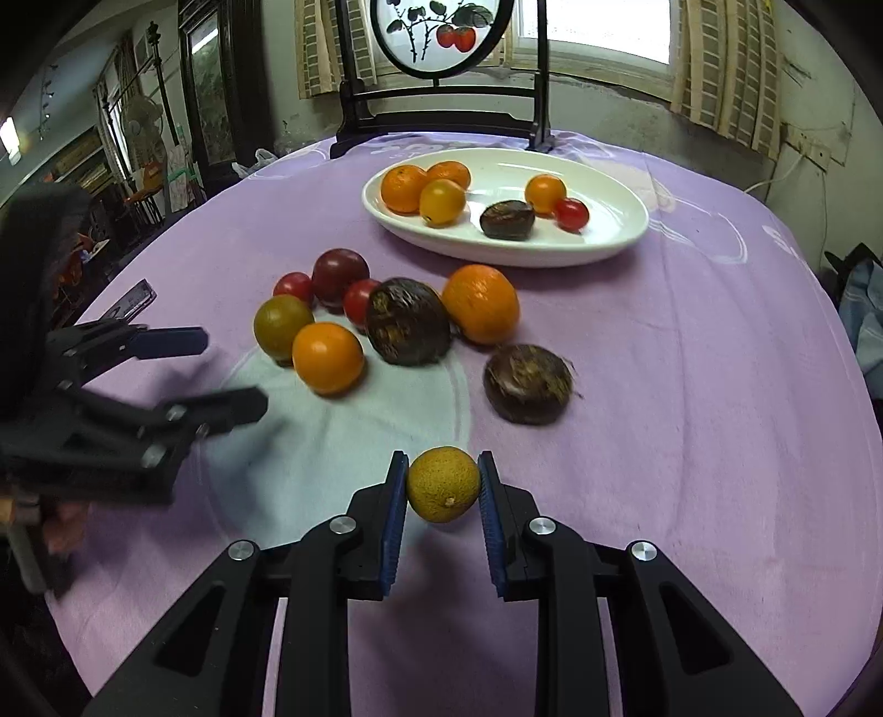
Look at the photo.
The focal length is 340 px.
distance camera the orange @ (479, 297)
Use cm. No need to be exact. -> Its depth is about 16 centimeters.
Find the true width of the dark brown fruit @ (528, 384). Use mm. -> Close to 41 millimeters.
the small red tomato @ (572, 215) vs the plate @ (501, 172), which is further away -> The plate sits farther back.
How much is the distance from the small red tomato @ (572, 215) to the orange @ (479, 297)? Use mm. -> Around 150 millimeters.
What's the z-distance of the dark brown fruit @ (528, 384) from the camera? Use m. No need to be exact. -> It's about 0.14 meters away.
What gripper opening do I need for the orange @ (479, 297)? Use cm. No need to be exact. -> Just about 3 centimeters.
